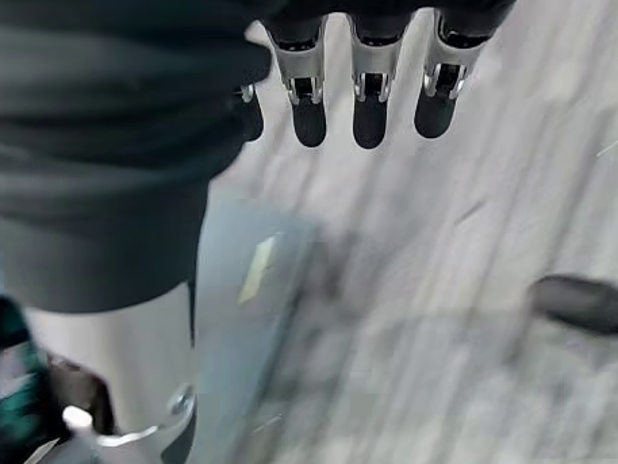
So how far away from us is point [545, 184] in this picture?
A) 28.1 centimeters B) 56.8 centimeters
B)
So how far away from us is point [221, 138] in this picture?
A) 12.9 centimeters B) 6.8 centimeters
B)
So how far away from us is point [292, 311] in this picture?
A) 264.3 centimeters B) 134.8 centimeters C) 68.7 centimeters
C)
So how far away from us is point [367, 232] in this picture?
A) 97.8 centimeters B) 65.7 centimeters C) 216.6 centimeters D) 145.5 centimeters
B)
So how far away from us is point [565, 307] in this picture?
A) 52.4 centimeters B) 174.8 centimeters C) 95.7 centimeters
A)
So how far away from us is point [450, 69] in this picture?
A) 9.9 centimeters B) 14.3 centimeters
B)
